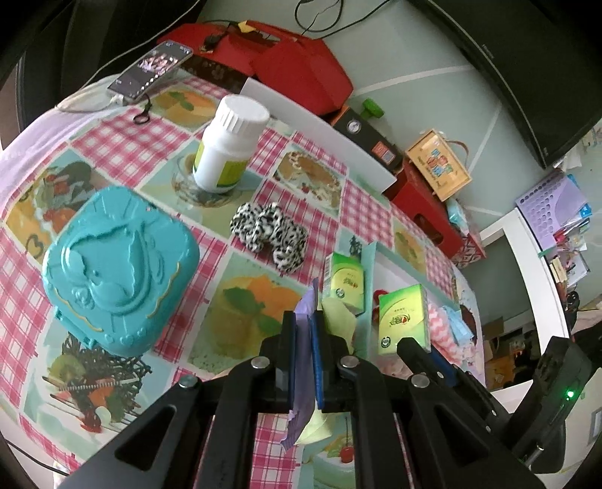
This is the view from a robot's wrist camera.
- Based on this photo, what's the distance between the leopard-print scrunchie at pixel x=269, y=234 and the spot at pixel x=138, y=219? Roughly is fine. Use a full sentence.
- Taking depth into account, the leopard-print scrunchie at pixel x=269, y=234 and the spot at pixel x=138, y=219 are 5 inches apart.
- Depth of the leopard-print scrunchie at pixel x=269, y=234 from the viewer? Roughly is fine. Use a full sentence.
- The estimated depth of the leopard-print scrunchie at pixel x=269, y=234 from the camera is 8 inches.
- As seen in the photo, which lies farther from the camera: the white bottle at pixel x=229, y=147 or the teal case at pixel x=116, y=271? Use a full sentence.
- For the white bottle at pixel x=229, y=147 versus the teal case at pixel x=116, y=271, the deeper object is the white bottle.
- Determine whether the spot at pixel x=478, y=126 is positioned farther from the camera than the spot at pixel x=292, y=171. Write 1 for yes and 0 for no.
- 1
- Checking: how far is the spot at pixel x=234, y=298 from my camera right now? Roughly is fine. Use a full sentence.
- Relative to the camera, the spot at pixel x=234, y=298 sits at a depth of 8 inches.
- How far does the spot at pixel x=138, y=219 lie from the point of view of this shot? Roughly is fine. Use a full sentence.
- The range from the camera to the spot at pixel x=138, y=219 is 4 inches.
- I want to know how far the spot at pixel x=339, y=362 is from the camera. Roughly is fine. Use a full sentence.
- From the look of it, the spot at pixel x=339, y=362 is 3 inches from the camera.
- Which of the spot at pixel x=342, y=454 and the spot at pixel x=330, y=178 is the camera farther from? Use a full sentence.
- Checking the spot at pixel x=342, y=454 against the spot at pixel x=330, y=178, the farther from the camera turns out to be the spot at pixel x=330, y=178.
